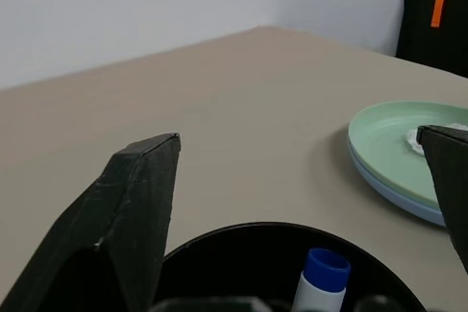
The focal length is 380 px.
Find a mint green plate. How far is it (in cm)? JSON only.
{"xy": [378, 130], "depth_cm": 39.7}
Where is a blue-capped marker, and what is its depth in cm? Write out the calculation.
Pixel: (322, 286)
Edges: (300, 280), (344, 292)
Size in the image = √((344 - 300)² + (292 - 280)²) = 46 px
Actual size ≈ 2.3 cm
Distance from the camera = focal length × actual size / size in the image = 380 × 2.3 / 46 = 19.0 cm
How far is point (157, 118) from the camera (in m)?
0.433
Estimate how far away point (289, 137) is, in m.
0.399
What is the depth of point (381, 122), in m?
0.408
